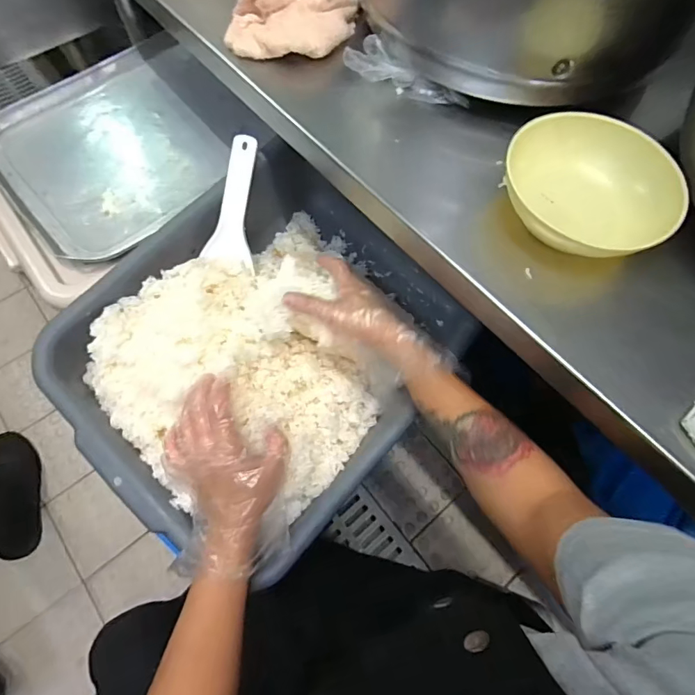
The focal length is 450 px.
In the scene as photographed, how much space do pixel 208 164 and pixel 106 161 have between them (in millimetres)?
159

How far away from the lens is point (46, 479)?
1.14 m

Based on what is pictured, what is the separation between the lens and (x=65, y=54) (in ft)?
3.36

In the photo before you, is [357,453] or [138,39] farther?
[138,39]

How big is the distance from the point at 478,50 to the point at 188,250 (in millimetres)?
410

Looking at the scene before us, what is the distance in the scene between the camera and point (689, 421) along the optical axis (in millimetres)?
330

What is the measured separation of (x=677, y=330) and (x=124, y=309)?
570 millimetres

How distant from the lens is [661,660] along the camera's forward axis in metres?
0.18

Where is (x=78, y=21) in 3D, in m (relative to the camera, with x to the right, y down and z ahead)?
(-0.607, -0.740, 0.983)

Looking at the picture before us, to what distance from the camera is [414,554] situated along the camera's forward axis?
108.4 cm

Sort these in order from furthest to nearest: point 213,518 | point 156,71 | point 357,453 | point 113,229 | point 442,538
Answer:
1. point 442,538
2. point 156,71
3. point 113,229
4. point 357,453
5. point 213,518

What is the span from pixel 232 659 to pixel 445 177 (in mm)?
562

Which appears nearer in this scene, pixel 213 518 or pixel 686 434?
pixel 686 434

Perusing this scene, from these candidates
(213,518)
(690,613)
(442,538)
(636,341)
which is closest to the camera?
(690,613)

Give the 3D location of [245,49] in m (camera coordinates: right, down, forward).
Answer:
(-0.114, -0.336, 0.487)

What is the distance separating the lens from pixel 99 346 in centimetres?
50.8

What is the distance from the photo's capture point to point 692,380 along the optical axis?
36.1 cm

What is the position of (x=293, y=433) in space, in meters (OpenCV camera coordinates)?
(-0.058, 0.093, 0.500)

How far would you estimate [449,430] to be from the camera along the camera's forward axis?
42.9cm

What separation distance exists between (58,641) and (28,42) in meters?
1.29

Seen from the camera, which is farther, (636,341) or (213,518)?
(213,518)

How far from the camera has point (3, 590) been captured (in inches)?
40.86

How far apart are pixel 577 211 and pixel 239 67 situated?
0.40 meters
